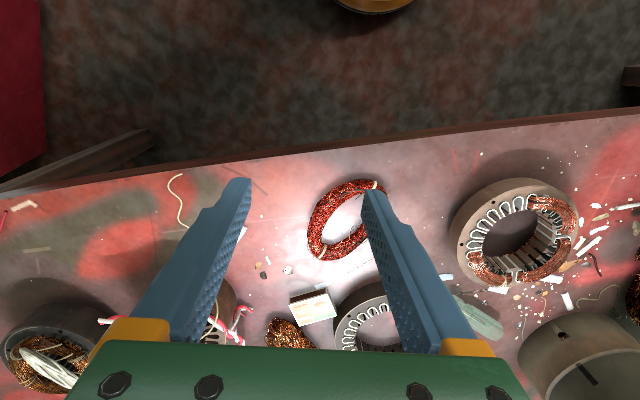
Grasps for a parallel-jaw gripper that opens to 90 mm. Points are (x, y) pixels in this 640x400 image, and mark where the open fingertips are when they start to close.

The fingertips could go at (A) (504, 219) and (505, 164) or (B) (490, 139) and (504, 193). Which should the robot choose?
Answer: A

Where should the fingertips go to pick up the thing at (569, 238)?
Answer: [[522, 215], [563, 180]]

